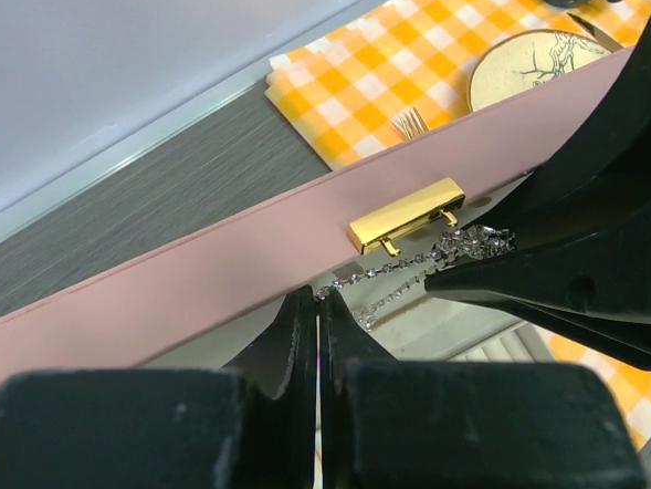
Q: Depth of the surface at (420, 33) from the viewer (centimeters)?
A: Its depth is about 44.9 cm.
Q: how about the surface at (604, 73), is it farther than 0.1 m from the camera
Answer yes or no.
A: yes
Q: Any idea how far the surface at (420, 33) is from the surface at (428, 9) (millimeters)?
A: Best guess: 37 mm.
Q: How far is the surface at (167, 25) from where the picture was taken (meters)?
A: Looks like 0.348 m.
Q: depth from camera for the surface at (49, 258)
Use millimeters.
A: Maybe 343 mm.
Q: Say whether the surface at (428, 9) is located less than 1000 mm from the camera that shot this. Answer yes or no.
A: yes
